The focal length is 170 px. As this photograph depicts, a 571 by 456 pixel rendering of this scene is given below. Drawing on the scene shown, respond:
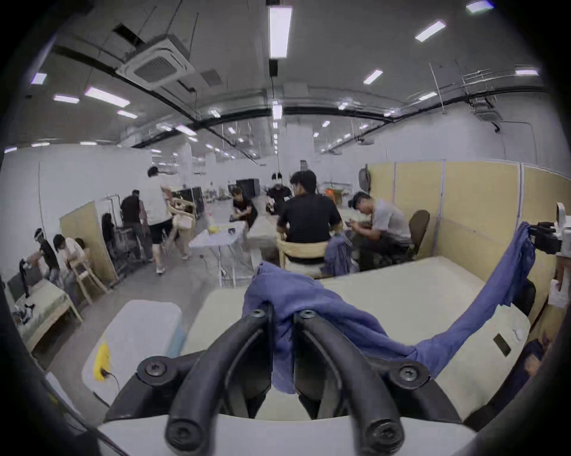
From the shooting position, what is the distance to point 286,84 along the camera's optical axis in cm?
515.4

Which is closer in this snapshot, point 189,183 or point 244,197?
point 244,197

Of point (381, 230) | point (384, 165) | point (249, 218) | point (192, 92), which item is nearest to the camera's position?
point (381, 230)

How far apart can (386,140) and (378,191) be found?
6749mm

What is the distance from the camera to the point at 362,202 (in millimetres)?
1684

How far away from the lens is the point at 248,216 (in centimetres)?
338.8

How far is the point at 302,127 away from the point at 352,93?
10.309ft

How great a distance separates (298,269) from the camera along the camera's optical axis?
4.479 ft

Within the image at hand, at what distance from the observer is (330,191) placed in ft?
22.029

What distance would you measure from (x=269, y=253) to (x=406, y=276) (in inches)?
71.96

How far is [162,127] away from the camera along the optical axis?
4878mm

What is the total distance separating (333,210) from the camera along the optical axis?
1.374m

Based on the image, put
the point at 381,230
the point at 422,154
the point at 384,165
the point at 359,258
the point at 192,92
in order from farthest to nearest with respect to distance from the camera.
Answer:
1. the point at 422,154
2. the point at 192,92
3. the point at 384,165
4. the point at 359,258
5. the point at 381,230

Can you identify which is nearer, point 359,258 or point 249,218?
point 359,258

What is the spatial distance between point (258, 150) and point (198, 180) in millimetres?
3180

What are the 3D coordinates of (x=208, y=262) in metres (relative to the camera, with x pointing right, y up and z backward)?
(-1.289, -0.558, -2.601)

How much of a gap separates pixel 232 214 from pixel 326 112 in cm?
507.4

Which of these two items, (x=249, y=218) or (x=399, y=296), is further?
(x=249, y=218)

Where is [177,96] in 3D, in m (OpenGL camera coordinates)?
(-4.350, 5.343, -4.486)

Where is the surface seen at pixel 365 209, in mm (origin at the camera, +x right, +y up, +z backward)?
(845, 209, -1649)

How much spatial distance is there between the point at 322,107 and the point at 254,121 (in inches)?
124.13

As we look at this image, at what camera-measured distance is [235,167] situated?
283.04 inches

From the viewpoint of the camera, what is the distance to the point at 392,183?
2.306 metres
